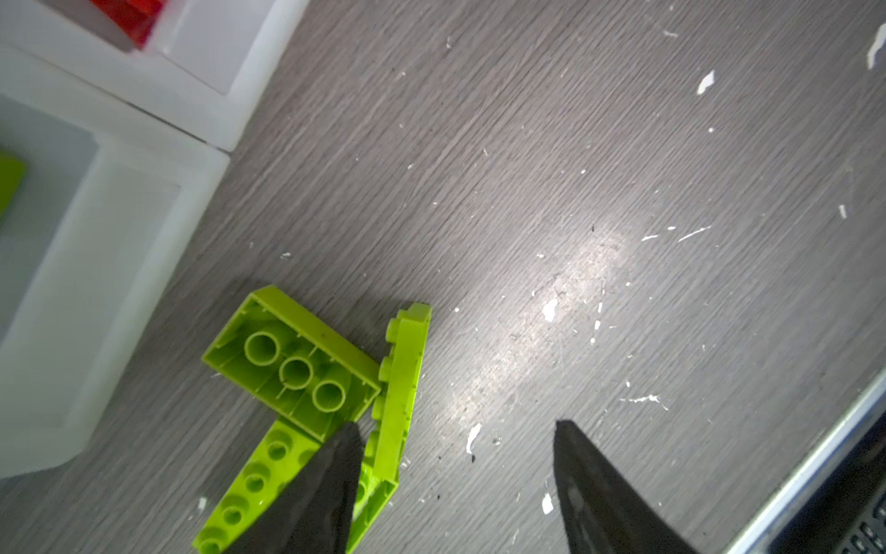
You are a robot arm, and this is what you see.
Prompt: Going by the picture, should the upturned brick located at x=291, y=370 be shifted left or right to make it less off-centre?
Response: right

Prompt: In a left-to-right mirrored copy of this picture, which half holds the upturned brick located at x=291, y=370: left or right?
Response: right

